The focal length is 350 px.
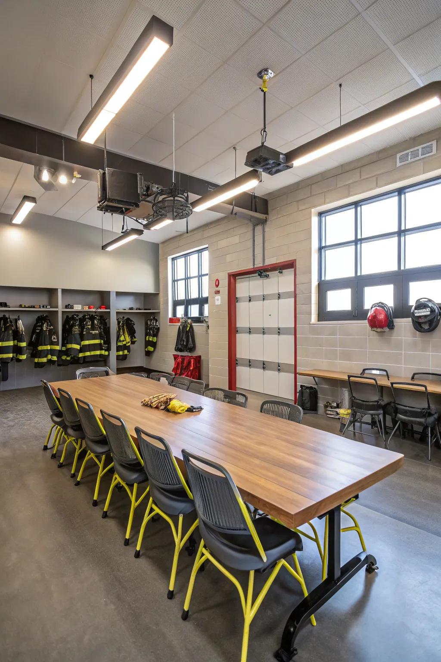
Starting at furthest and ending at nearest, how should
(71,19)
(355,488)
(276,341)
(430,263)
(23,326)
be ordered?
(23,326) → (276,341) → (430,263) → (71,19) → (355,488)

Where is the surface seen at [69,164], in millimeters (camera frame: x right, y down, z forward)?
(-1845, -2035, 4258)

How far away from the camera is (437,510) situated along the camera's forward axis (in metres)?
2.84

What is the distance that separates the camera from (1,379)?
7605mm

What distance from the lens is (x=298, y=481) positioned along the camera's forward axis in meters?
1.71

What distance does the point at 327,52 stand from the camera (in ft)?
10.2

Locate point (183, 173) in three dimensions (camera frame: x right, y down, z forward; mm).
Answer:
(-581, -2490, 5480)

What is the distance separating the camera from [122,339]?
29.8 feet

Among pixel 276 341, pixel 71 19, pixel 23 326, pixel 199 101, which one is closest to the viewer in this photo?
pixel 71 19

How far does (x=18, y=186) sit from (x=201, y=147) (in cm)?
345

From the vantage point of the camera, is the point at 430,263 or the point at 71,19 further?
the point at 430,263

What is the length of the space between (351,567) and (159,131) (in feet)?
15.5

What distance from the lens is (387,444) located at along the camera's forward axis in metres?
4.20

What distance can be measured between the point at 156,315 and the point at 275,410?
23.6 feet

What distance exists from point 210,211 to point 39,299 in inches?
184

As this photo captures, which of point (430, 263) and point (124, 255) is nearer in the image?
point (430, 263)

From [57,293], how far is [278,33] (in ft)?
21.8

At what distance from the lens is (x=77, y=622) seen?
1773 mm

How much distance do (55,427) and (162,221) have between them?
339 centimetres

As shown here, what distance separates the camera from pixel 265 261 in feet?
21.2

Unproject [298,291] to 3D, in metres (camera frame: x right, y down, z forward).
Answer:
(1.32, -0.67, 5.88)

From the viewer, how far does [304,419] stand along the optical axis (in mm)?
5262
